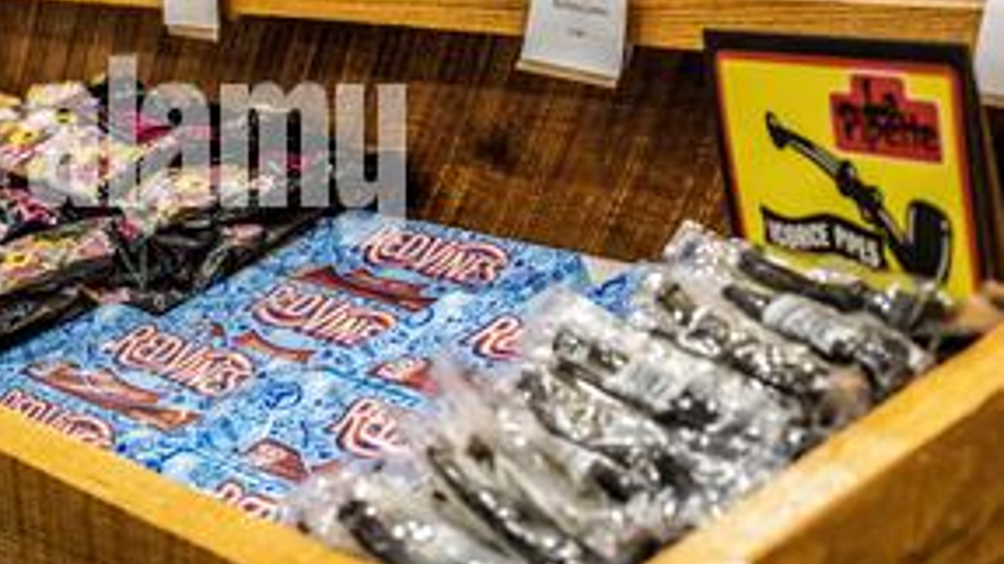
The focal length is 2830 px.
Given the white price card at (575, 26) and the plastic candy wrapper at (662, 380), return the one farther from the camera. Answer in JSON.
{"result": "white price card"}
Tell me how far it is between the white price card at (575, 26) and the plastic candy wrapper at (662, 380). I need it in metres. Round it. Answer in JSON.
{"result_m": 0.40}
